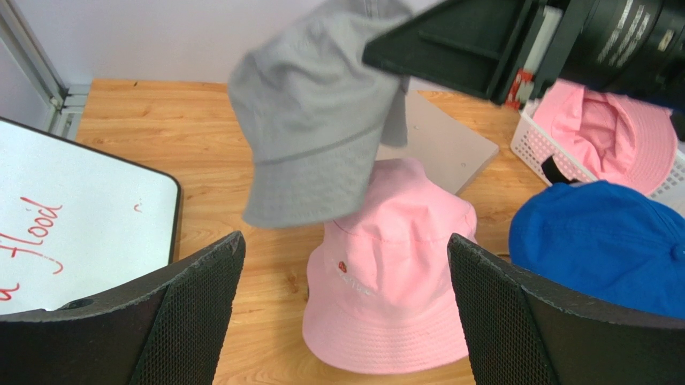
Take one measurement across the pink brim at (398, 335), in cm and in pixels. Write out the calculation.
Real span ~ 18.0 cm
Endpoints: (308, 301), (459, 359)
Apparent span = sqrt((459 - 308)**2 + (359 - 301)**2) = 162 px
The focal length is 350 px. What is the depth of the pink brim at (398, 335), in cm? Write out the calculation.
Depth = focal length * real span / apparent span = 350 * 18.0 / 162 = 38.9 cm
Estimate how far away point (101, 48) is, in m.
0.584
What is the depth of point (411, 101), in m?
0.766
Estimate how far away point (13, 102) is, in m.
0.533
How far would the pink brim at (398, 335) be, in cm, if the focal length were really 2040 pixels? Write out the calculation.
Depth = focal length * real span / apparent span = 2040 * 18.0 / 162 = 226.7 cm
